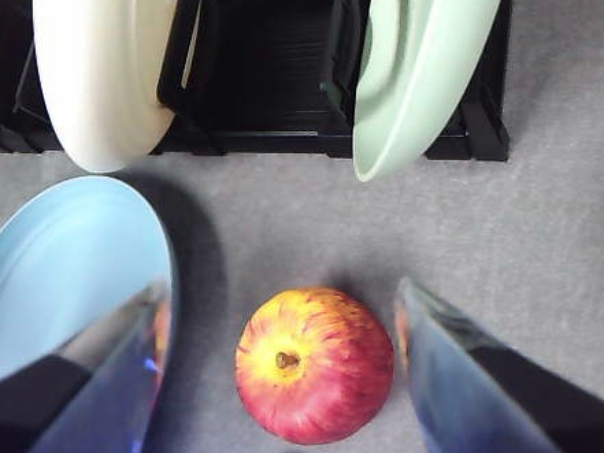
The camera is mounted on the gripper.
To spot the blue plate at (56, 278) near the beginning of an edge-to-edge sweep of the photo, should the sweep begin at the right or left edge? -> left
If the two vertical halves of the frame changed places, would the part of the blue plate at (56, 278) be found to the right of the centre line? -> yes
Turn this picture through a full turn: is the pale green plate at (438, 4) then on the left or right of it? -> right
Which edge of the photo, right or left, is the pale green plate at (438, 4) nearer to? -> right
